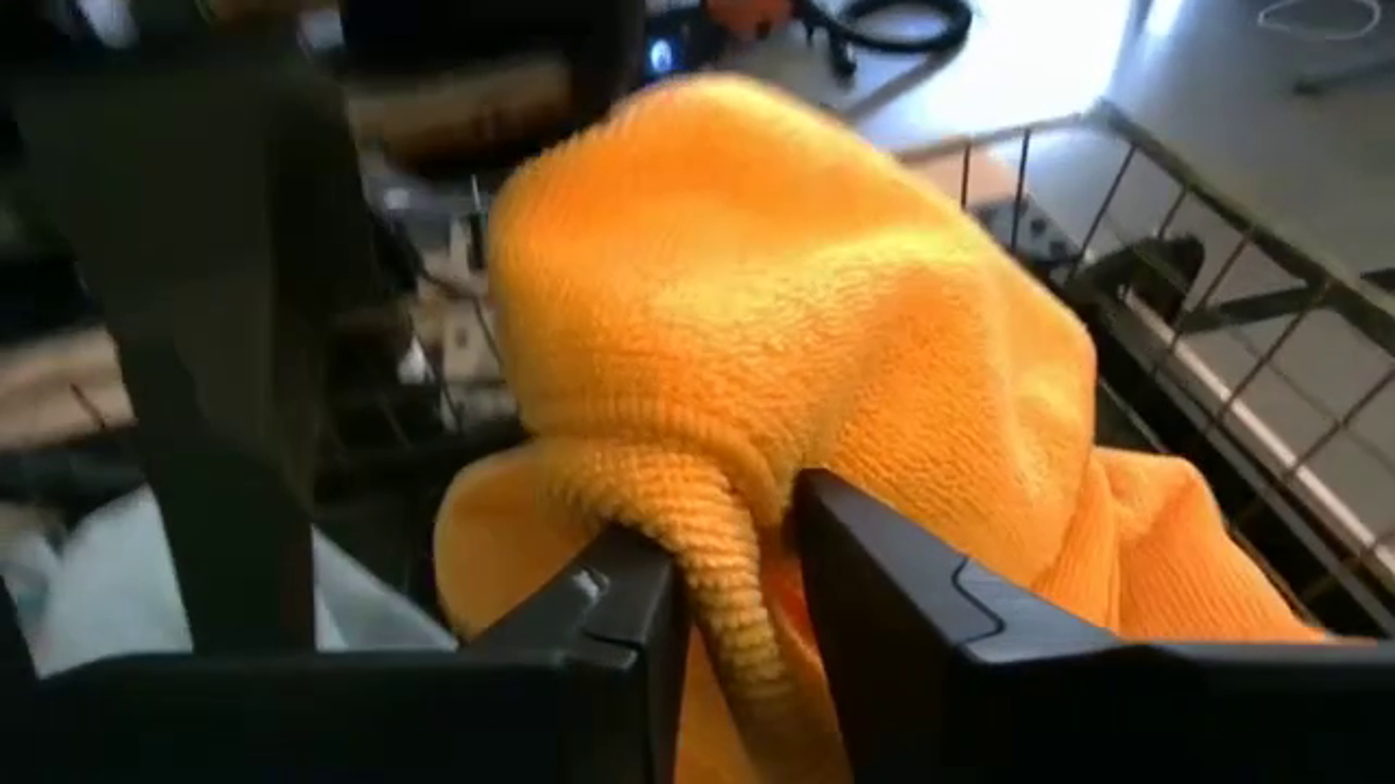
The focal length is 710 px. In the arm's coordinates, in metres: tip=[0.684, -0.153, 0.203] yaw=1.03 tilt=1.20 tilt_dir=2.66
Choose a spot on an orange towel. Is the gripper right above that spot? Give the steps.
Orange towel: at (731, 621)
Where the gripper would land: (764, 513)
Error right in the image ≈ -0.005 m
Error up in the image ≈ -0.023 m
Image right, in the arm's axes = (cos(yaw), sin(yaw)) = (cos(1.03), sin(1.03)) = (0.515, 0.857)
Image up, in the arm's axes = (-sin(yaw), cos(yaw)) = (-0.857, 0.515)
Move = error right × image right + error up × image up = -0.005 × (0.515, 0.857) + (-0.023) × (-0.857, 0.515) = (0.017, -0.016) m
Goal = tip + move = (0.684, -0.153) + (0.017, -0.016) = (0.701, -0.169) m
Distance to move = √(0.017² + (-0.016)²) = 0.023 m
Lined up (within 0.02 m)? 0.023 ≥ 0.02, so no
